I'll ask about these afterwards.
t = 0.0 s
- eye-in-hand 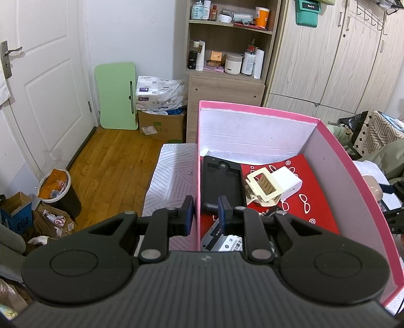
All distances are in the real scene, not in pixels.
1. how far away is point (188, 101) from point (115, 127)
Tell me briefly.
Somewhere around 81 cm.
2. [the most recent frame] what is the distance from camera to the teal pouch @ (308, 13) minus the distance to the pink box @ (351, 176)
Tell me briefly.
That's about 45 cm.
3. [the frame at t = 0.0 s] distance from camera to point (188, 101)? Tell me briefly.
Point (188, 101) sits about 113 cm away.
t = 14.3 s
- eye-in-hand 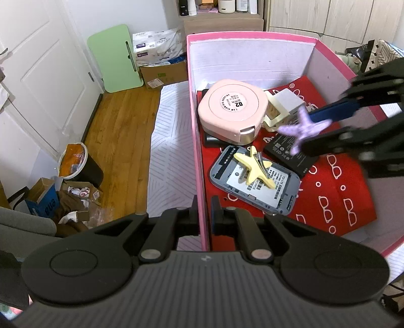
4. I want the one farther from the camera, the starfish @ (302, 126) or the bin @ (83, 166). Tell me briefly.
The bin sits farther back.
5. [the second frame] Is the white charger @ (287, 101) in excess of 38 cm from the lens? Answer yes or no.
no
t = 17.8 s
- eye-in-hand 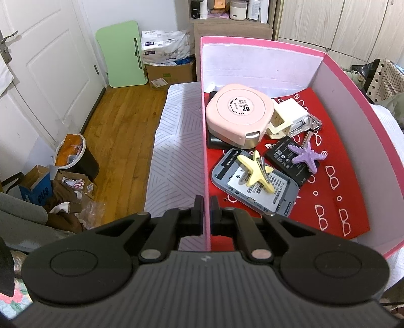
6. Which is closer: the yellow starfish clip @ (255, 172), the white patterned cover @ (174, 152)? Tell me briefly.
The nearer one is the yellow starfish clip.
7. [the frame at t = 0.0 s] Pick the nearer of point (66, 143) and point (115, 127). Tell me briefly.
Point (66, 143) is closer to the camera.
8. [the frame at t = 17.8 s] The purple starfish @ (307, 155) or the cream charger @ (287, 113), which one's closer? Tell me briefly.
The purple starfish is closer to the camera.
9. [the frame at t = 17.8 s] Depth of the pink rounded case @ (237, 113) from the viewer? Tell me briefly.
Maybe 21 cm.
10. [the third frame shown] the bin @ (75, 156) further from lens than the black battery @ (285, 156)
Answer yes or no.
yes
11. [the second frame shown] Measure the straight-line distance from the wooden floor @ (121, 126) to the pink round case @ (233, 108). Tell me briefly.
Around 125 cm.
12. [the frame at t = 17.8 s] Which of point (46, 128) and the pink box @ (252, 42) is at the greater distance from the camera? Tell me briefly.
Farther: point (46, 128)
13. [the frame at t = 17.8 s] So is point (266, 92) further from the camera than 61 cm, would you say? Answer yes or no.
no
